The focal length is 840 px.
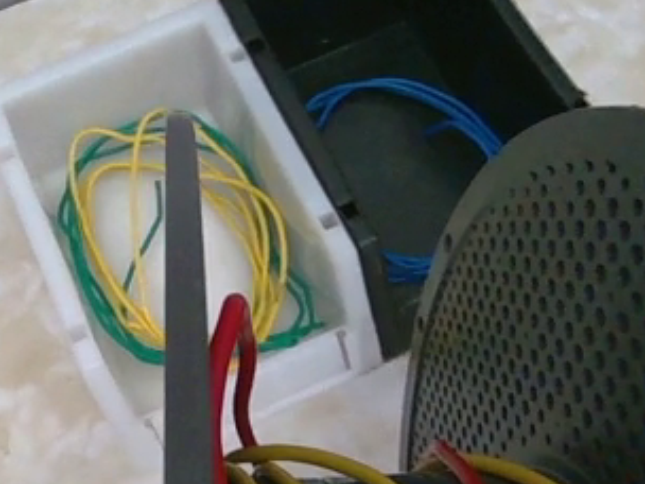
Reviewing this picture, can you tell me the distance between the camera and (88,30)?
0.467 metres

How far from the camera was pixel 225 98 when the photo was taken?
403 millimetres

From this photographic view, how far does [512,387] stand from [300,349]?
221 millimetres

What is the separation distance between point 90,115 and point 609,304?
0.322 metres

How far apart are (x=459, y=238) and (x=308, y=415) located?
245 millimetres

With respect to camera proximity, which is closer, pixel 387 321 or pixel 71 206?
pixel 387 321

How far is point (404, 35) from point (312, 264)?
166 millimetres

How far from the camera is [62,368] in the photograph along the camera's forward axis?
1.304ft

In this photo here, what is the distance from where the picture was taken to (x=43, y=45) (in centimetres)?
46.1

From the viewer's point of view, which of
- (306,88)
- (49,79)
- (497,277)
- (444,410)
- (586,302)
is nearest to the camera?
(586,302)

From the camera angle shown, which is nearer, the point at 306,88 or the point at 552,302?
the point at 552,302

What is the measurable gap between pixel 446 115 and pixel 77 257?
0.208 metres

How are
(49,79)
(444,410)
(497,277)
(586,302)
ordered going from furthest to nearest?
(49,79) > (444,410) > (497,277) > (586,302)

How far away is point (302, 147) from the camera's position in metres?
0.366

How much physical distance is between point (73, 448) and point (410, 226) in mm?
200

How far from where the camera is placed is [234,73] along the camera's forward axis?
0.375 metres

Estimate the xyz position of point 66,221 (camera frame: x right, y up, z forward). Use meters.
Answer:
(-0.126, 0.010, 0.400)

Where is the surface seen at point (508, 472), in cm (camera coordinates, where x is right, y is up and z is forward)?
(2.8, -3.5, 13.2)

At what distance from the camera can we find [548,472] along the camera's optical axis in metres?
0.140

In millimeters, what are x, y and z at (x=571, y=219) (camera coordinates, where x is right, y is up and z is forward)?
(37, 3, 132)

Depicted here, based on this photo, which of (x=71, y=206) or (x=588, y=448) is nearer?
(x=588, y=448)

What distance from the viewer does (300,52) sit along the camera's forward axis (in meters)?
0.453

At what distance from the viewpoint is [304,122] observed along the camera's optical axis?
0.367m
